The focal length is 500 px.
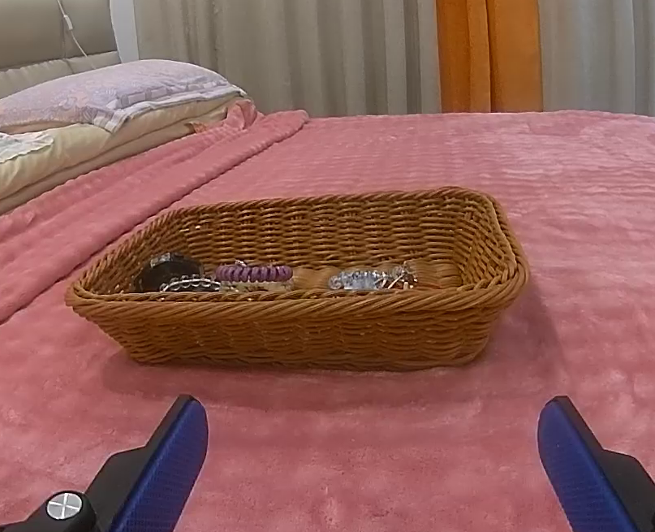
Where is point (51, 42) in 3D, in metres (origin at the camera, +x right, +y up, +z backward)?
(-0.914, 0.722, -1.337)

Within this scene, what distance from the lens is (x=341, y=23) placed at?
1.867 m

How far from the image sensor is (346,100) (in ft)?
6.543

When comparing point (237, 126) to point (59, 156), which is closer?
point (59, 156)

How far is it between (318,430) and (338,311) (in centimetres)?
6.1

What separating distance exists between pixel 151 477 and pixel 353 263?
0.330 meters

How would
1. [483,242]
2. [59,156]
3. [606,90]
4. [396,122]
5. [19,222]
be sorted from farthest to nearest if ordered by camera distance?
[606,90] → [396,122] → [59,156] → [19,222] → [483,242]

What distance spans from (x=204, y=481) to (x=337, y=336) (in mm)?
105

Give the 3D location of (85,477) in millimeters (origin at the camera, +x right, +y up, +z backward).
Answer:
(-128, -107, -221)

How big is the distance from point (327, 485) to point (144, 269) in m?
0.215

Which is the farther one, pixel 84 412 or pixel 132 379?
pixel 132 379

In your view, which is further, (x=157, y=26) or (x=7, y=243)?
(x=157, y=26)

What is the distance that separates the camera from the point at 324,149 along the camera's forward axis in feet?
3.193

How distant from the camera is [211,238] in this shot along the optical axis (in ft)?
1.445

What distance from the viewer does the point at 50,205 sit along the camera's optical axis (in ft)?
2.240

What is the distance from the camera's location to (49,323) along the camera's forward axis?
15.23 inches

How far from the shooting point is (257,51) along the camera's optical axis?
2015mm

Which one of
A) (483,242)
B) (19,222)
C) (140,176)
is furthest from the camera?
(140,176)

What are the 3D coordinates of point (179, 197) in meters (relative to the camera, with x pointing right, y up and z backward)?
(-0.222, 0.102, -0.724)

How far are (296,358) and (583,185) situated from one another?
1.574 feet

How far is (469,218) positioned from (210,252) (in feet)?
0.740

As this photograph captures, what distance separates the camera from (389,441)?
0.229 m

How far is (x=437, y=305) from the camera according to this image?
0.237 m
